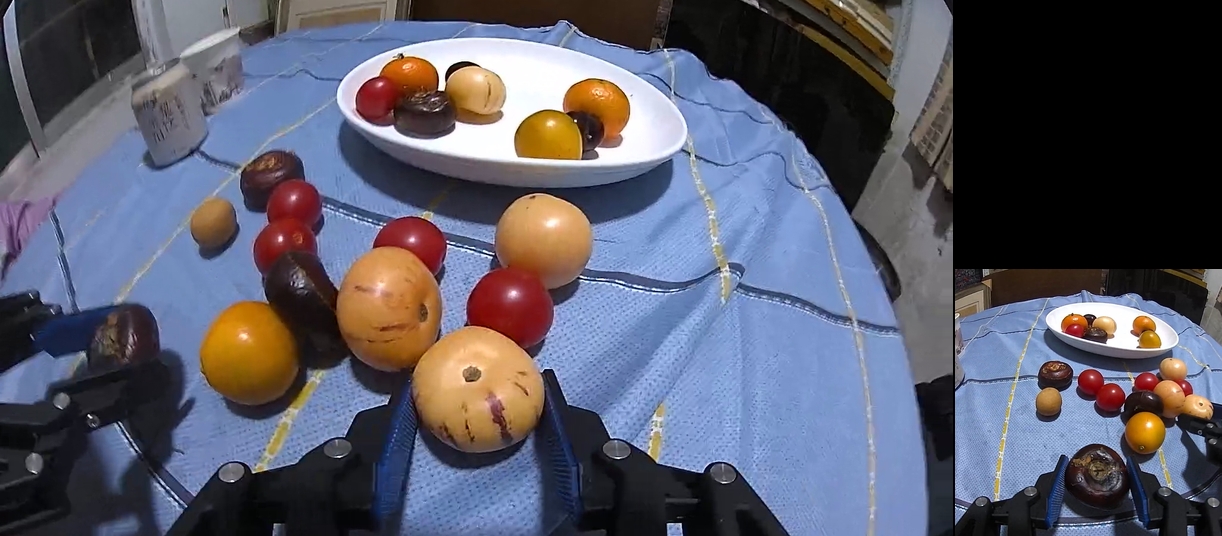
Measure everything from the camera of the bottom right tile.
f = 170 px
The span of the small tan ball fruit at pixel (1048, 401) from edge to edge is 2.7 cm.
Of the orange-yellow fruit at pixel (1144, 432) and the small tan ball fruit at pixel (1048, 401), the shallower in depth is the orange-yellow fruit.
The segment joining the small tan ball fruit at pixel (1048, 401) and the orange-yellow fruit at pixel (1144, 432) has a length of 9.4 cm.
